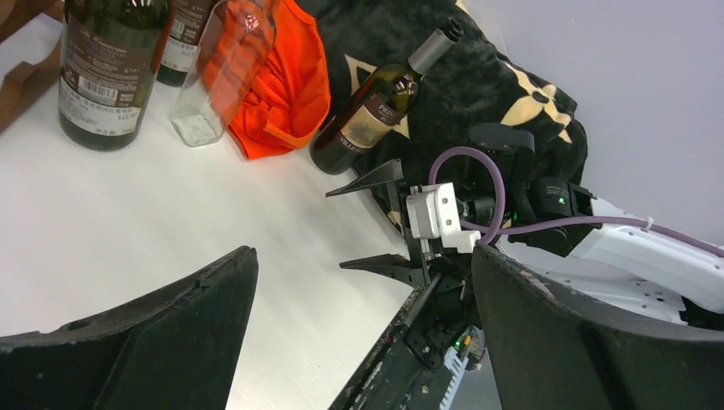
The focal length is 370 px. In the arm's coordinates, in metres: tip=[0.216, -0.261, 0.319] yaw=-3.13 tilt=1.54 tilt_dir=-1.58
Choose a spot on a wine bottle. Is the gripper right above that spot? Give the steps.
Wine bottle: at (187, 43)
Spot straight below the gripper: (180, 386)
Gap right in the image ≈ -0.117 m
Gap up in the image ≈ 0.354 m
Image right, in the arm's axes = (cos(yaw), sin(yaw)) = (cos(-3.13), sin(-3.13)) = (-1.000, -0.012)
Image up, in the arm's axes = (-sin(yaw), cos(yaw)) = (0.012, -1.000)
Move = gap right × image right + gap up × image up = -0.117 × (-1.000, -0.012) + 0.354 × (0.012, -1.000) = (0.121, -0.353) m
Target = tip + move = (0.216, -0.261) + (0.121, -0.353) = (0.337, -0.614) m
Distance to move = √(0.121² + (-0.353)²) = 0.373 m
Lined up (within 0.02 m)? 0.373 ≥ 0.02, so no
